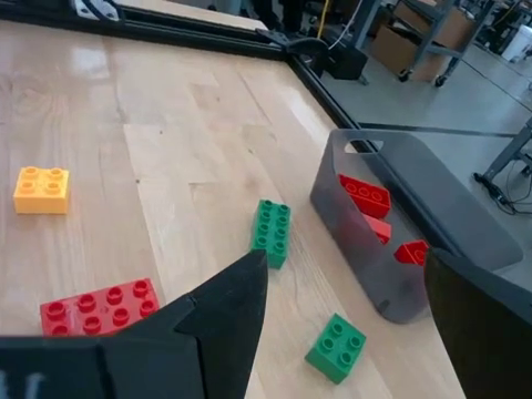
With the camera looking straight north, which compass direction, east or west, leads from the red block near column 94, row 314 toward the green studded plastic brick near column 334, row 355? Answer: east
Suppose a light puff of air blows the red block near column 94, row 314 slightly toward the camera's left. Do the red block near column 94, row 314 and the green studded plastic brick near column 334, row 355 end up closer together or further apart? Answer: further apart
